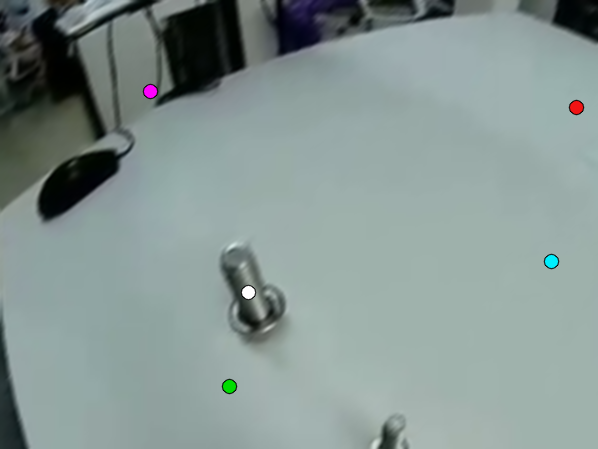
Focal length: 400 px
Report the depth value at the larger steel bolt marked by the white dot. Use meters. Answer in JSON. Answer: {"result_m": 0.227}
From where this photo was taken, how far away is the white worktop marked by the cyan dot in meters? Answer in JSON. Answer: {"result_m": 0.264}
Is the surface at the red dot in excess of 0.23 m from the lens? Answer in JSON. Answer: {"result": true}
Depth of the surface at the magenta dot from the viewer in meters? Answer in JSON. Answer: {"result_m": 1.976}
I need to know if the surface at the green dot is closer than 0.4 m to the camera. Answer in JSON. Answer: {"result": true}
